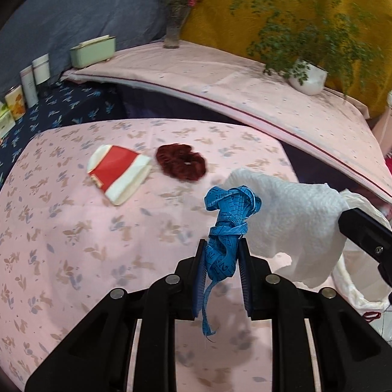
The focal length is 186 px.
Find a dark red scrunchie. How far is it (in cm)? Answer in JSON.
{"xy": [181, 162], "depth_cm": 28.0}
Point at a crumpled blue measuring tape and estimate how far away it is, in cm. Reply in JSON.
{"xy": [229, 211], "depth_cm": 12.5}
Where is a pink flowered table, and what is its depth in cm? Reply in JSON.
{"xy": [71, 241], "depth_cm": 18.8}
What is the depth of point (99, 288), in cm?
16.8
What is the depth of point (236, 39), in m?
0.770
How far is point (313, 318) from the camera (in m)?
0.060
